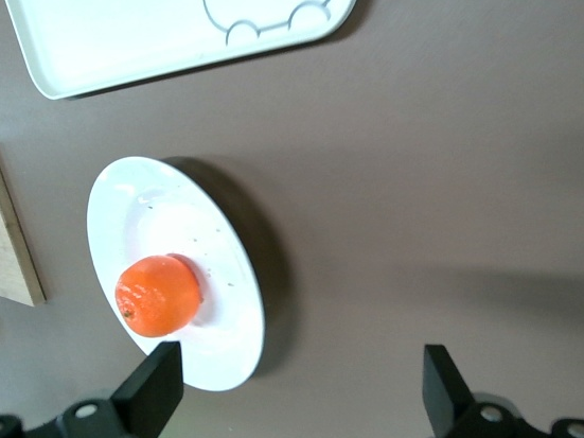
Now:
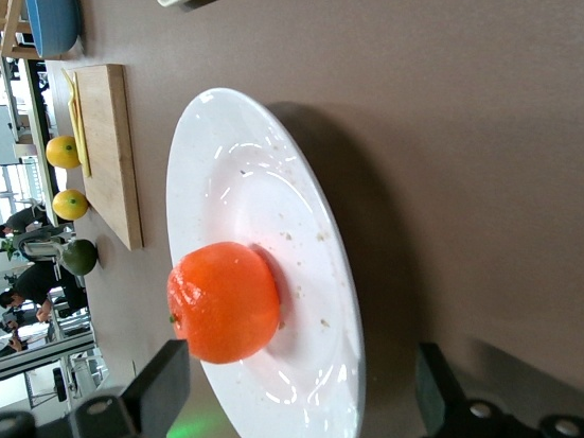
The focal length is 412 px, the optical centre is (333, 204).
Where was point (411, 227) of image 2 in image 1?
[265, 212]
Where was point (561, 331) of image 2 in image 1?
[336, 238]
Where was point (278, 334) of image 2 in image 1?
[200, 307]
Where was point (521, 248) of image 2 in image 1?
[313, 207]
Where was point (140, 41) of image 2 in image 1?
[16, 122]
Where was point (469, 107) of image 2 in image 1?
[276, 149]
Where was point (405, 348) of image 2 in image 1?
[278, 278]
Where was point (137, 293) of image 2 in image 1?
[43, 348]
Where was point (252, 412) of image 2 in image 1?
[195, 366]
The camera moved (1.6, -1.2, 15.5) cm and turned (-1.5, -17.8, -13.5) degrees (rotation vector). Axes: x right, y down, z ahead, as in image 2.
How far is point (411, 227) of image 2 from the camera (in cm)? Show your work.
Match in image 1: (265, 212)
Lens distortion: small
Without the rotation = (265, 212) rotated by (1.5, 17.8, 13.5) degrees = (394, 200)
Disparity in y = 200 − 227 = -27 px
Pixels from centre = 200 − 204 = -4 px
Depth = (focal length × move down − pixels from centre × move ahead) / disparity = (412 × (-1.2) − (-4) × 15.5) / (-27) = (-494.4 − (-62)) / (-27) = -432.4 / (-27) = 16.0 cm
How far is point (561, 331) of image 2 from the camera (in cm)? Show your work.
Match in image 1: (336, 238)
Lens distortion: small
Without the rotation = (336, 238) rotated by (1.5, 17.8, 13.5) degrees = (460, 244)
Disparity in x = 460 − 561 = -101 px
Pixels from centre = 460 − 333 = 127 px
Depth = (focal length × move right − pixels from centre × move ahead) / disparity = (412 × 1.6 − 127 × 15.5) / (-101) = (659.2 − 1968.5) / (-101) = -1309.3 / (-101) = 13.0 cm
